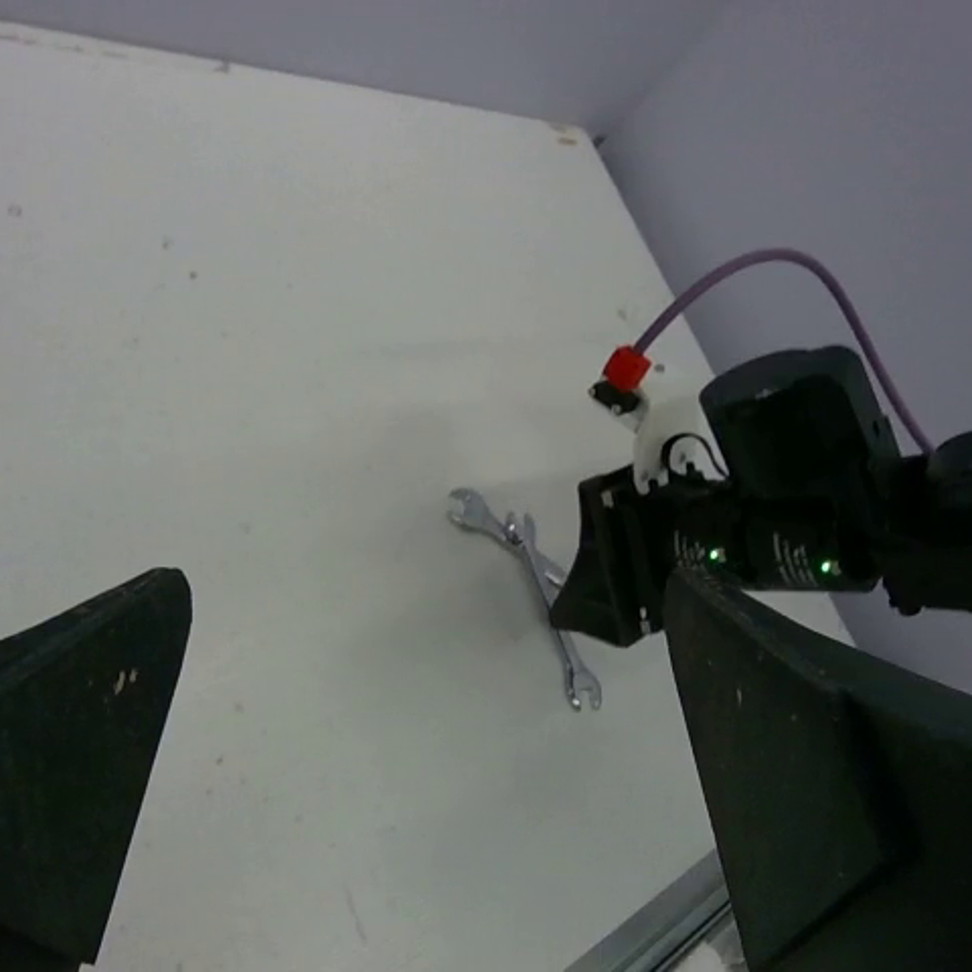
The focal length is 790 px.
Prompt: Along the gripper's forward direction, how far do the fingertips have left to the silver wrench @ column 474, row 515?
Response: About 26.2 cm, forward only.

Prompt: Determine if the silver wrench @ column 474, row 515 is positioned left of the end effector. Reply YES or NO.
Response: NO

